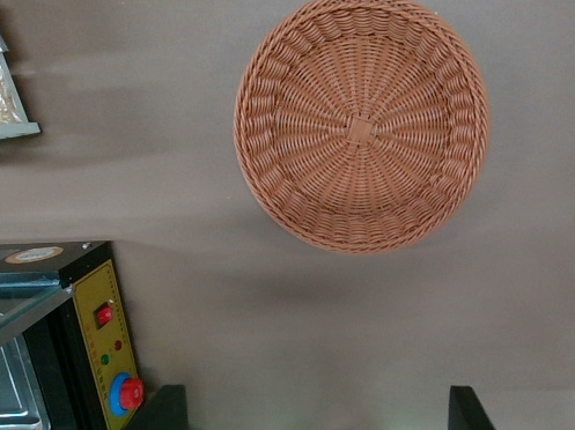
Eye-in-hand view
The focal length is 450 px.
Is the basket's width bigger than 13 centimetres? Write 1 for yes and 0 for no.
1
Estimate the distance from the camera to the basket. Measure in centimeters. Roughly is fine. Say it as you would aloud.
fifty-five centimetres
